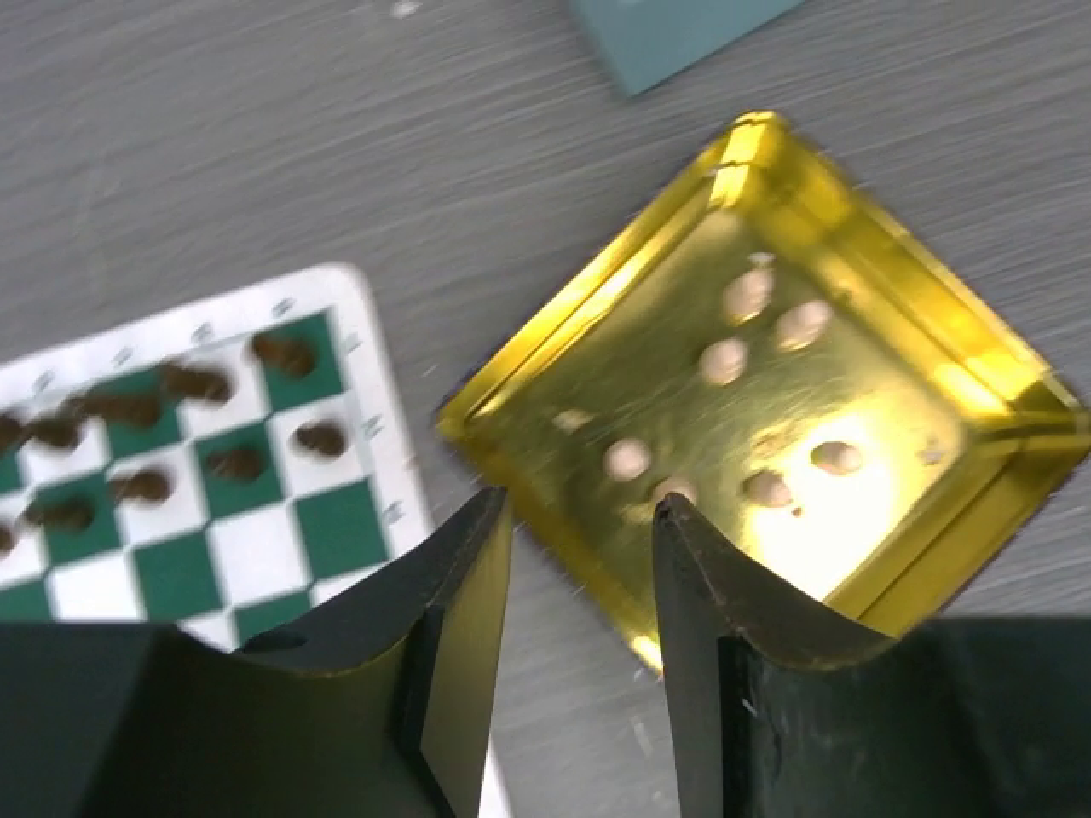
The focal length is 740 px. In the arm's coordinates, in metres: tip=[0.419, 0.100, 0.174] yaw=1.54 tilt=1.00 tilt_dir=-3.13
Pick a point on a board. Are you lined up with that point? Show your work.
Board: pixel (215, 561)
Going straight down, the gripper lands at: (606, 507)
Offset right in the image ≈ -0.165 m
Offset up in the image ≈ -0.022 m
Image right, in the arm's axes = (cos(yaw), sin(yaw)) = (cos(1.54), sin(1.54)) = (0.031, 1.000)
Image up, in the arm's axes = (-sin(yaw), cos(yaw)) = (-1.000, 0.031)
Move = offset right · image right + offset up · image up = -0.165 · (0.031, 1.000) + (-0.022) · (-1.000, 0.031) = (0.017, -0.166) m
Goal = tip + move = (0.419, 0.100) + (0.017, -0.166) = (0.436, -0.066) m
Length of the move = √(0.017² + (-0.166)²) = 0.167 m
Lined up (within 0.02 m)? 0.167 ≥ 0.02, so no
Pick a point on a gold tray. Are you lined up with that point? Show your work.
Gold tray: pixel (958, 430)
Going straight down, the gripper lands at: (606, 507)
Offset right in the image ≈ 0.143 m
Offset up in the image ≈ 0.030 m
Image right, in the arm's axes = (cos(yaw), sin(yaw)) = (cos(1.54), sin(1.54)) = (0.031, 1.000)
Image up, in the arm's axes = (-sin(yaw), cos(yaw)) = (-1.000, 0.031)
Move = offset right · image right + offset up · image up = 0.143 · (0.031, 1.000) + 0.030 · (-1.000, 0.031) = (-0.026, 0.144) m
Goal = tip + move = (0.419, 0.100) + (-0.026, 0.144) = (0.393, 0.244) m
Length of the move = √((-0.026)² + 0.144²) = 0.146 m
Lined up (within 0.02 m)? 0.146 ≥ 0.02, so no
